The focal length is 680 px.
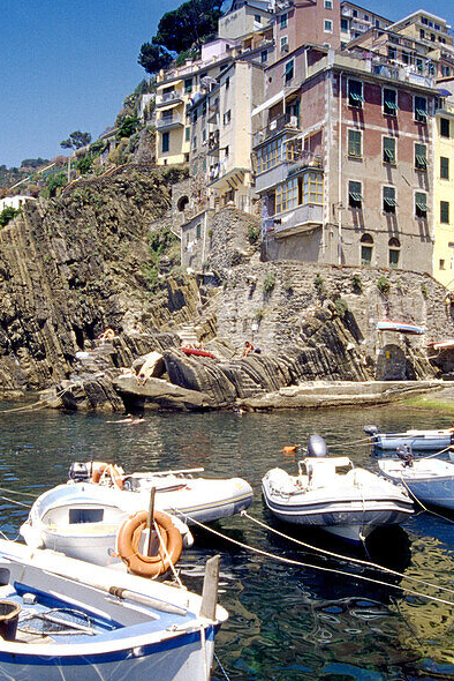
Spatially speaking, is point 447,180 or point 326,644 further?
point 447,180

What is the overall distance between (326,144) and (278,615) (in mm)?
40007

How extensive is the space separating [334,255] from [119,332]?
60.9 feet

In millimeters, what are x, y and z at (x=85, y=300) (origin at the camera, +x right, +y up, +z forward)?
(-11935, 3316, 57666)

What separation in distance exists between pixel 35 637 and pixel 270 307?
1467 inches

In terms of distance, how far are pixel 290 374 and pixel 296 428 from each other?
12.2 metres

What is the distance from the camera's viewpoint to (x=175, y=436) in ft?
94.2

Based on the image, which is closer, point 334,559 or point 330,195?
point 334,559

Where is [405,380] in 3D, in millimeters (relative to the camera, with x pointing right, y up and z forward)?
(11297, -2552, 43224)

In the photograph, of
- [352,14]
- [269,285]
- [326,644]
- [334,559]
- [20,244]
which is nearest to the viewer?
[326,644]

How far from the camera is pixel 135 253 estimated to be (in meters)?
63.8

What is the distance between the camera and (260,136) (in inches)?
2084

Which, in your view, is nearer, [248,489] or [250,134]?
[248,489]

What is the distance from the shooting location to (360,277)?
145 feet

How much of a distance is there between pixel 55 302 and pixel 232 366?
22802 mm

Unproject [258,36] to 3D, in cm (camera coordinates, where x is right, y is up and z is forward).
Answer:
(320, 3077, 7106)

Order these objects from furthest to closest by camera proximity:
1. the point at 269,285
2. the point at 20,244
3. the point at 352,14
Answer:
1. the point at 352,14
2. the point at 20,244
3. the point at 269,285

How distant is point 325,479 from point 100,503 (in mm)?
4386

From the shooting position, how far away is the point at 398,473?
15.8 meters

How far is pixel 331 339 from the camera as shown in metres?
42.8

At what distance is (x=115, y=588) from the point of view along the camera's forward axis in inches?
305

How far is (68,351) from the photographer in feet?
184

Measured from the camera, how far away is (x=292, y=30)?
57.9 metres
